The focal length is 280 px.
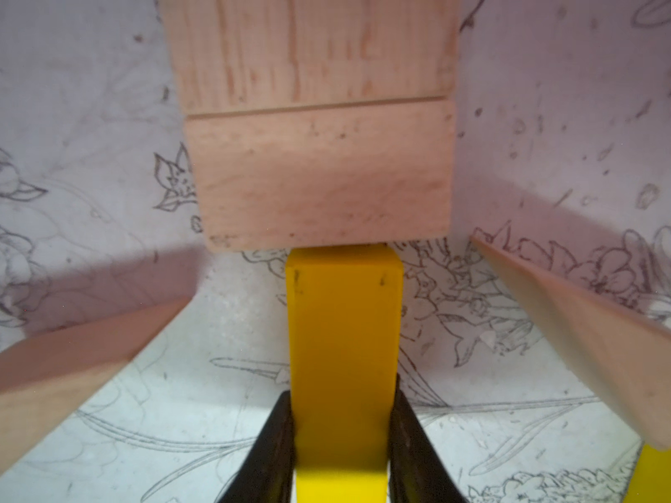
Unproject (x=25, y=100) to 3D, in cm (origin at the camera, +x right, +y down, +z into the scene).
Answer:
(-8.0, -3.7, 7.4)

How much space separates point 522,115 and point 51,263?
0.14 metres

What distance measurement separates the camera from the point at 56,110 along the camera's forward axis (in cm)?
7.5

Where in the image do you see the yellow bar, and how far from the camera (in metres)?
(344, 314), 0.074 metres

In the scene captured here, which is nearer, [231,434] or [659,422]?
[659,422]

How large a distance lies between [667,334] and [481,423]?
0.206 ft

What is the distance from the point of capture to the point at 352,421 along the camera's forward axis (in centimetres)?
8.4

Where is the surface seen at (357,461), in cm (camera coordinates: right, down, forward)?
(0.7, 6.0, 8.8)

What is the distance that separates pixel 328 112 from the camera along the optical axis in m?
0.06

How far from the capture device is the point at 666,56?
0.224ft

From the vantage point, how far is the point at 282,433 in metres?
0.08

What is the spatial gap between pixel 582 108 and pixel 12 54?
0.477 feet

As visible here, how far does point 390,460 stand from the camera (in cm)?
8.9

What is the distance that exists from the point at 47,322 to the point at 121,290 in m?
0.03

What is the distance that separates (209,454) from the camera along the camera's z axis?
10.9cm

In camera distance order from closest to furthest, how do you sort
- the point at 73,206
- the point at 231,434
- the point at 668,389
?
the point at 668,389 < the point at 73,206 < the point at 231,434

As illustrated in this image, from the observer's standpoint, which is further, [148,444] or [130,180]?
[148,444]

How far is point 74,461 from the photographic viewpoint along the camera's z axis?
11.1cm
